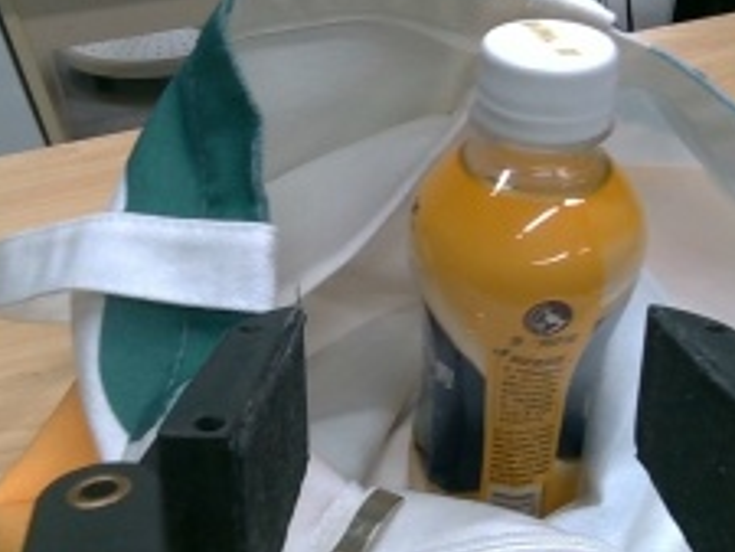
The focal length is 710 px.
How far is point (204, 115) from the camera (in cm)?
19.6
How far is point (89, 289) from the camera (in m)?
0.191
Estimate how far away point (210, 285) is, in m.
0.187
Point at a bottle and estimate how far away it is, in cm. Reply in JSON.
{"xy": [530, 230], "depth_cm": 15.8}
